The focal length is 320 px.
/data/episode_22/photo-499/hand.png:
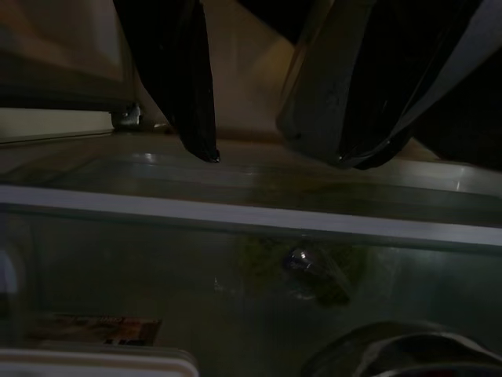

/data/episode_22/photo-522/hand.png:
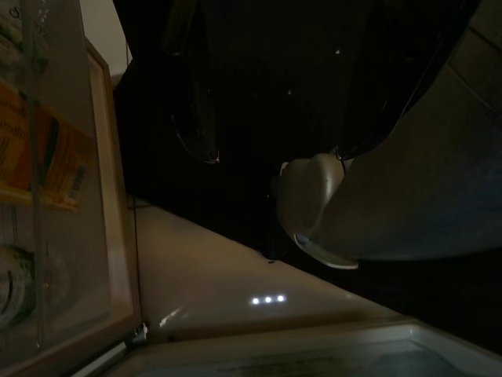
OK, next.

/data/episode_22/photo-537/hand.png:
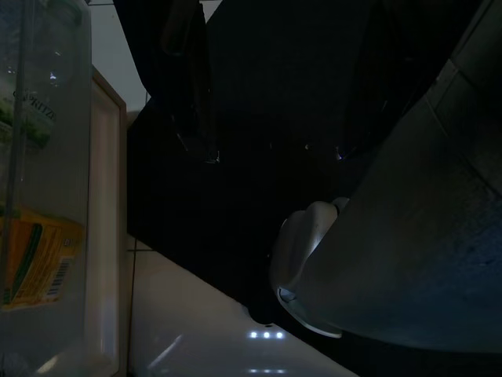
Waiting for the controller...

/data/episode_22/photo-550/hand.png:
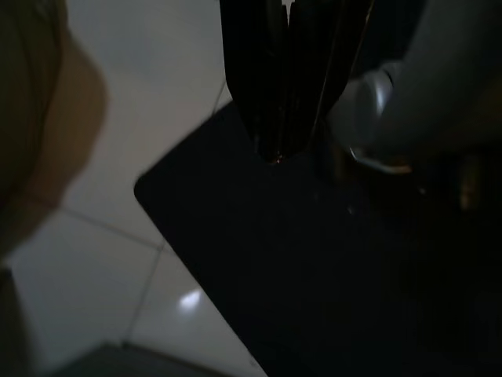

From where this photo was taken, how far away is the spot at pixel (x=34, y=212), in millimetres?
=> About 819 millimetres.
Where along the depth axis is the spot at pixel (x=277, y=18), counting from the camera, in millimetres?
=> Maybe 66 millimetres.
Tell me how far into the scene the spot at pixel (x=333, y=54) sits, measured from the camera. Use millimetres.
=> 68 millimetres or so.
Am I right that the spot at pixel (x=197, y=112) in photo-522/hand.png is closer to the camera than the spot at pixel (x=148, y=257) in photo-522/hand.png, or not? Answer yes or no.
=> Yes
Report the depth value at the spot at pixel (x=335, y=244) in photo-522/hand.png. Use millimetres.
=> 264 millimetres or so.
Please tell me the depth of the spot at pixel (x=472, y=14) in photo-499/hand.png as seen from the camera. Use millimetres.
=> I'd estimate 52 millimetres.
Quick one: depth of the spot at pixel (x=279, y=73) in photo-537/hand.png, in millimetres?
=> The depth is 637 millimetres.
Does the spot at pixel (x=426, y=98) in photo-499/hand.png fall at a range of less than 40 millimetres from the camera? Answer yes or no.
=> No
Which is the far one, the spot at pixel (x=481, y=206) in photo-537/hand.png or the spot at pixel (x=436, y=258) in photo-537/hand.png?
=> The spot at pixel (x=436, y=258) in photo-537/hand.png lies farther out.
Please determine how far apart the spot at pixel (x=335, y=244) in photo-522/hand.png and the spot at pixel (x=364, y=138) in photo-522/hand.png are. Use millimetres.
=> Close to 185 millimetres.
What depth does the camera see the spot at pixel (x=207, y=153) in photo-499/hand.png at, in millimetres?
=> Roughly 91 millimetres.
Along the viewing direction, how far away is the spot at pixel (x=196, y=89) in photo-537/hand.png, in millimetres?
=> It's roughly 79 millimetres from the lens.
